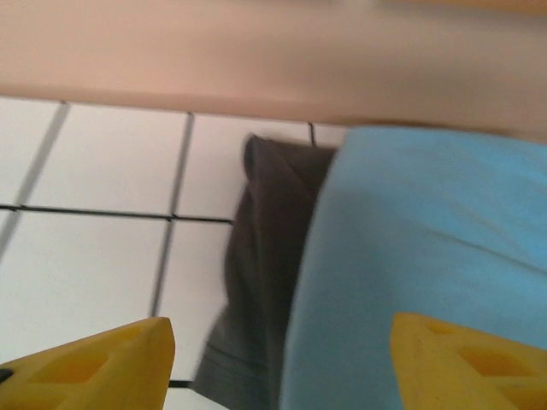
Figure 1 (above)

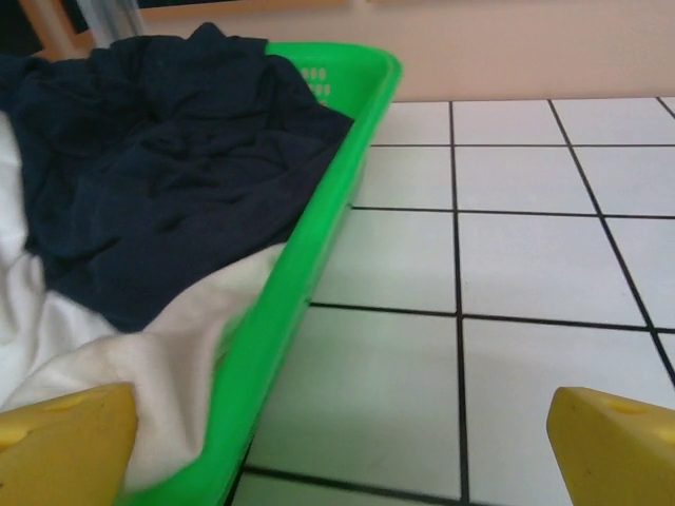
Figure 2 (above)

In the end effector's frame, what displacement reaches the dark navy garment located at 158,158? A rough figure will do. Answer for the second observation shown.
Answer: 10 centimeters left, then 2 centimeters up, then 15 centimeters forward
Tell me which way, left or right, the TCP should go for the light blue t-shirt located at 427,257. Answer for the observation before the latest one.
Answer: Right
